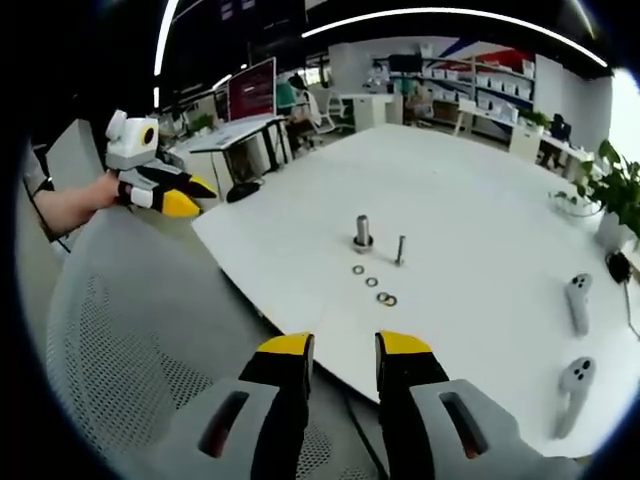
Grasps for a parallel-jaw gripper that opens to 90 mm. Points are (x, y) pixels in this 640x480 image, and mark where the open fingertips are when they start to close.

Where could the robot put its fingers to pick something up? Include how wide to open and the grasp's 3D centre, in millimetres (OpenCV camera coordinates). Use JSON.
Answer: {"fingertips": [[352, 226], [374, 239]], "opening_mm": 51, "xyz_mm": [46, -14, 354]}

